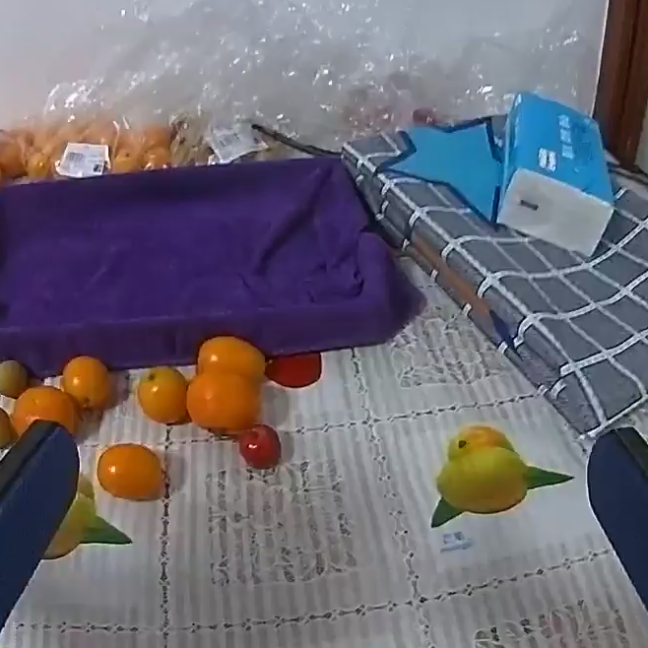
Does the orange located at (224, 401) measure wider than 0.02 m across? True or false? -> true
What's the camera depth reading for the purple towel? -> 0.471 m
distance from the small red fruit located at (257, 445) to the purple towel located at (136, 267)? -> 0.210 m
